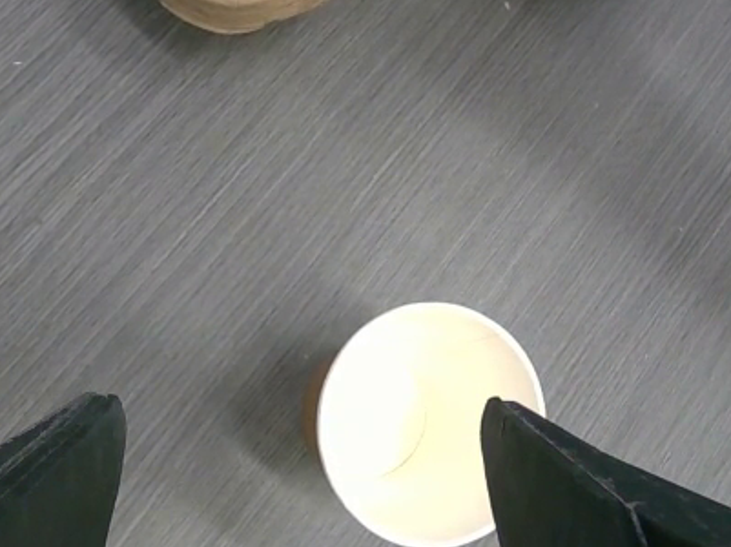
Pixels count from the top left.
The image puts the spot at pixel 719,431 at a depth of 16.0 inches.
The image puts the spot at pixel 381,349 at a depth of 13.4 inches.
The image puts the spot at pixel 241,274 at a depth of 13.2 inches.
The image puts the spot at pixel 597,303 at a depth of 15.5 inches.
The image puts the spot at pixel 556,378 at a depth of 14.9 inches.
